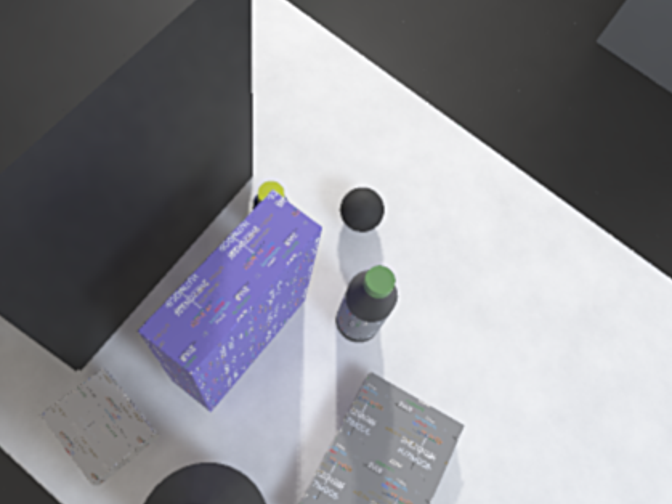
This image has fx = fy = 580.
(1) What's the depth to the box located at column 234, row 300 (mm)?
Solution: The box located at column 234, row 300 is at a depth of 471 millimetres.
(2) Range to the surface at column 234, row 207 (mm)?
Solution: The estimated depth of the surface at column 234, row 207 from the camera is 729 millimetres.
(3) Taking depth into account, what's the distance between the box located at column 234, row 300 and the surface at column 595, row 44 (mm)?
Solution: Taking depth into account, the box located at column 234, row 300 and the surface at column 595, row 44 are 1927 millimetres apart.
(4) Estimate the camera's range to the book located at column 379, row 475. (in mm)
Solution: From where the picture was taken, the book located at column 379, row 475 is about 590 millimetres away.
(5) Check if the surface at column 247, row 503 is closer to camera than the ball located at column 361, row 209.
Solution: yes
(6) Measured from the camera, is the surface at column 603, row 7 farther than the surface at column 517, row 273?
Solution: yes
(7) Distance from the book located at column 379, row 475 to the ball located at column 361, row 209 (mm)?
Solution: The actual distance between the ball located at column 361, row 209 and the book located at column 379, row 475 is close to 301 millimetres.
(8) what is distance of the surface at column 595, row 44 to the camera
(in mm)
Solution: The surface at column 595, row 44 sits 1973 millimetres from the camera.
